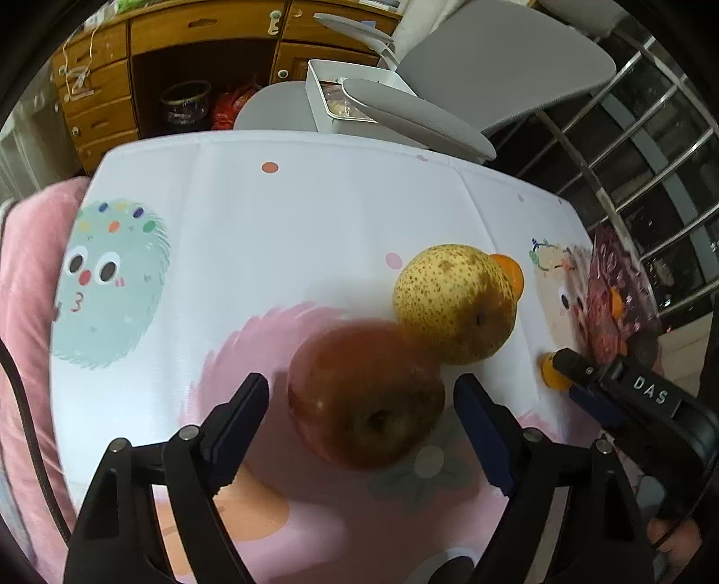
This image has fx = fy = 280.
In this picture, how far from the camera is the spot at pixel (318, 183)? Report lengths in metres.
0.185 m.
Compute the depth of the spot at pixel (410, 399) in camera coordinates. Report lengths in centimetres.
9.3 cm.
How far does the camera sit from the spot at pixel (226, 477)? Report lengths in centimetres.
6.6 cm.
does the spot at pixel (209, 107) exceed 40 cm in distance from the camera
Yep.
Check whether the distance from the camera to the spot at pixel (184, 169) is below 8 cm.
Nope.
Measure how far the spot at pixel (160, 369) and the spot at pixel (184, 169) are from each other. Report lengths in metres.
0.140 m.
